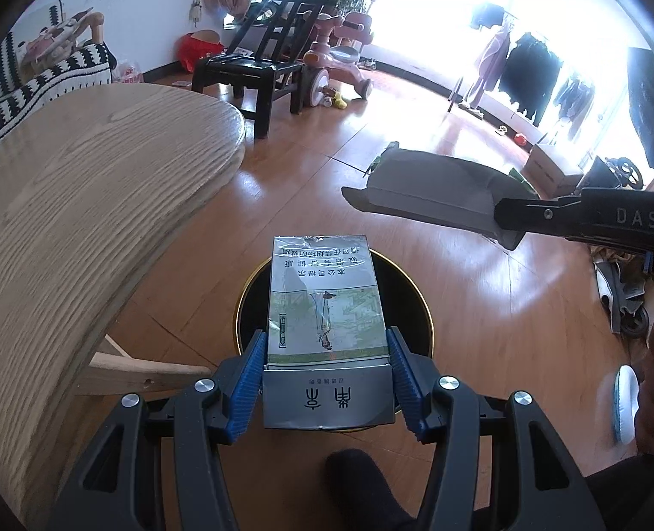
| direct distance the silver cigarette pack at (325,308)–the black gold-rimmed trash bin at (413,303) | 0.262 m. |
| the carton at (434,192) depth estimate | 0.144 m. |
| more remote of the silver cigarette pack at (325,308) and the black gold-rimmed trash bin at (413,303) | The black gold-rimmed trash bin. |
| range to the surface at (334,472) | 0.356 m. |
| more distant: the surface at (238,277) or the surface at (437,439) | The surface at (238,277). |
